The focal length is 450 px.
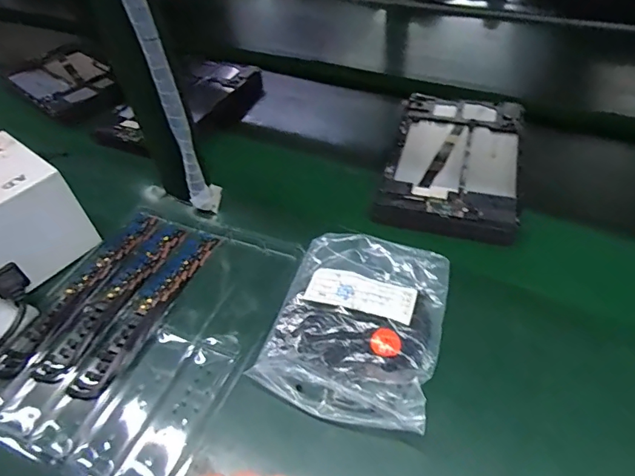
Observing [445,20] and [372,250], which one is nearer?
[372,250]

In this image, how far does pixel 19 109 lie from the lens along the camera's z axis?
2.339 ft

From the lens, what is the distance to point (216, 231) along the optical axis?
1.671 ft

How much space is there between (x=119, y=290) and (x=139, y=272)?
0.091 feet

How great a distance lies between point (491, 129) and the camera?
0.576 metres

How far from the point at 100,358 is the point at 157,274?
0.099 m

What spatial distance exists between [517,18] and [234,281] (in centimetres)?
85.3

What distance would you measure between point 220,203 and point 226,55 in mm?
454

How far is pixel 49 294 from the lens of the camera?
46.1cm

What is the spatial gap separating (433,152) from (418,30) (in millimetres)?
563

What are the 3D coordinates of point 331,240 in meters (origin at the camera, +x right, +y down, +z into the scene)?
(0.014, 0.003, 0.452)

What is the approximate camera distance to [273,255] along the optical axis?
0.473m

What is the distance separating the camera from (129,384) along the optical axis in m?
0.386

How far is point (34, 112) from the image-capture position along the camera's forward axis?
2.347 ft

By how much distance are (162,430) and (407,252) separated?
264 mm

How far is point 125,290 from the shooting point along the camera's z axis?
45.0cm

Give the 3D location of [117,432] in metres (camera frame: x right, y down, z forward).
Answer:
(-0.160, 0.155, 0.360)

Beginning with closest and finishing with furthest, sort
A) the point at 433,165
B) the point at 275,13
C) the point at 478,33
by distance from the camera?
1. the point at 433,165
2. the point at 478,33
3. the point at 275,13

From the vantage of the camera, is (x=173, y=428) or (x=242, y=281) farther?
(x=242, y=281)

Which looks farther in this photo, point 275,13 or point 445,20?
point 275,13

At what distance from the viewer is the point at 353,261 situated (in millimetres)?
438

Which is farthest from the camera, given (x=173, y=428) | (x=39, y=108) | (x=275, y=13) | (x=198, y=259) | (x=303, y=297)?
(x=275, y=13)

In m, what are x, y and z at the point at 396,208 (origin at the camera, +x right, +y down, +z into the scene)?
(0.086, -0.033, 0.488)
